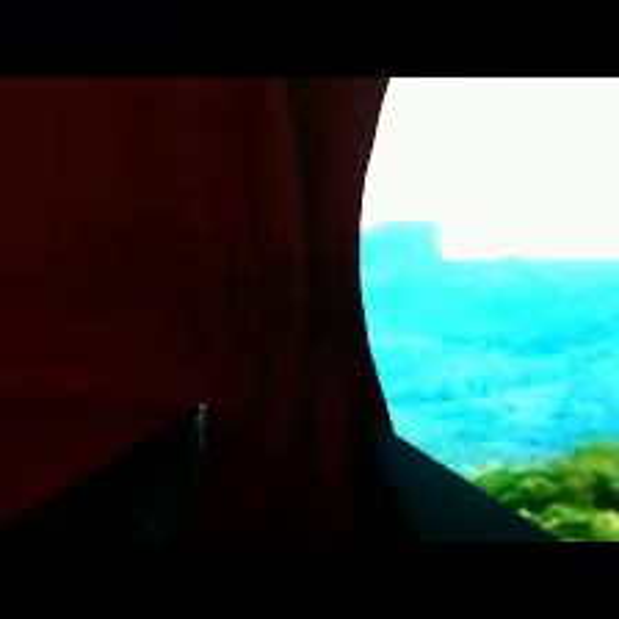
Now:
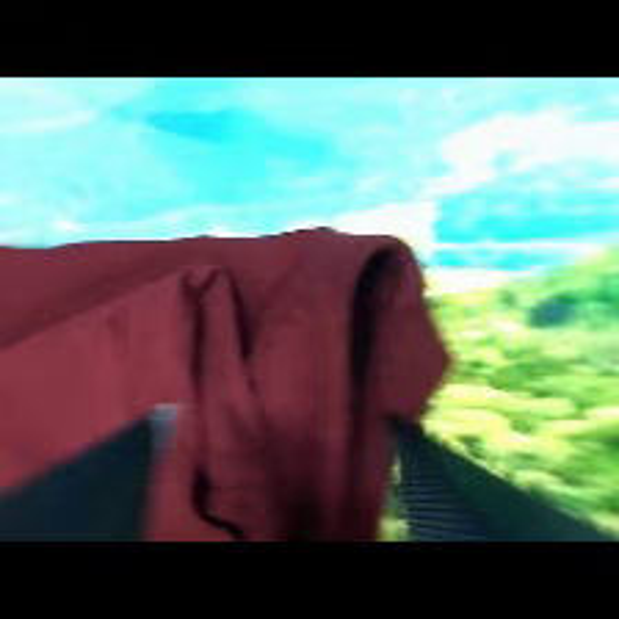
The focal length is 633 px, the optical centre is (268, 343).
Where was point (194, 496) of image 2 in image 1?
on the gripper
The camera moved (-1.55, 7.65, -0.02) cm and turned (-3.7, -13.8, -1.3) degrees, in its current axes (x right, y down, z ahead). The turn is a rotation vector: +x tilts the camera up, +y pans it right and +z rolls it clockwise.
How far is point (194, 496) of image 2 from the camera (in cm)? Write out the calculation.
Same point in image 1: it moves with the camera, so can't triangulate
Depth ≈ 15.7 cm
